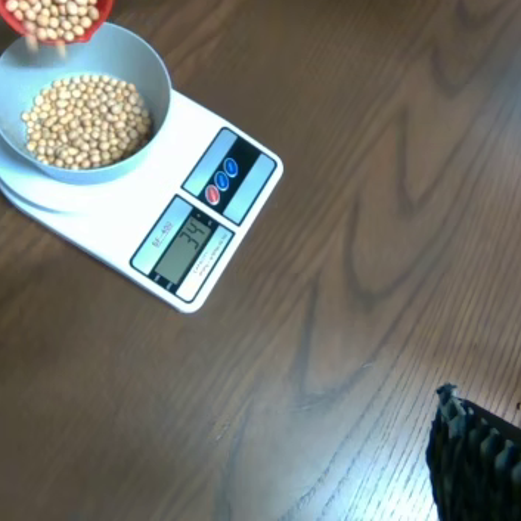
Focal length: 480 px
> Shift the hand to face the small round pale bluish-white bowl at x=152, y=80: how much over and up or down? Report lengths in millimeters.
left by 42 mm / up by 34 mm
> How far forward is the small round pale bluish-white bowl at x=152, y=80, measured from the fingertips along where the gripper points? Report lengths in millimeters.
295 mm
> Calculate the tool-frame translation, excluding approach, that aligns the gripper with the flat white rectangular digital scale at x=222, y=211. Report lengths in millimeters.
right by 9 mm / down by 63 mm
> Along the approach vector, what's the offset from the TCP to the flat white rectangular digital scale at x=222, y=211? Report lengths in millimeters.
283 mm
